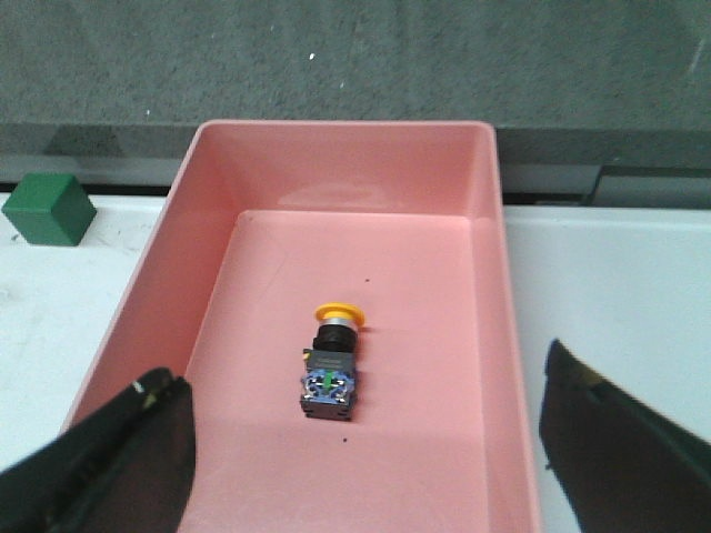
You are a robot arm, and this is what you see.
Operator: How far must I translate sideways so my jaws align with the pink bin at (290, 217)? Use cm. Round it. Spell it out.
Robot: left: six centimetres
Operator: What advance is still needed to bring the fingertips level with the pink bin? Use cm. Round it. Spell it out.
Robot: forty centimetres
